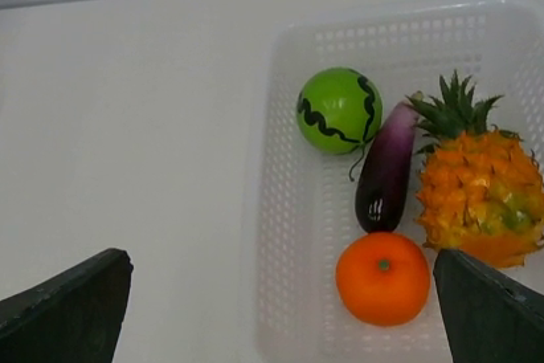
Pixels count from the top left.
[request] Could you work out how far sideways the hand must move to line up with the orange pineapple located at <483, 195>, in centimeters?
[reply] right: 14.2
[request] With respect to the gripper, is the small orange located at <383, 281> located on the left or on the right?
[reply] right
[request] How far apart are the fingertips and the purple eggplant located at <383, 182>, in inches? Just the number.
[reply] 12.6
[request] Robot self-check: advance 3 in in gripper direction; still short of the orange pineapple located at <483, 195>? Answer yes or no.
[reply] yes
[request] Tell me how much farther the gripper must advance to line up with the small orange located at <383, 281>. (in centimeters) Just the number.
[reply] 12.1
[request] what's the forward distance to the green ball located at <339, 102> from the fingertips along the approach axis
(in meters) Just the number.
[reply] 0.279
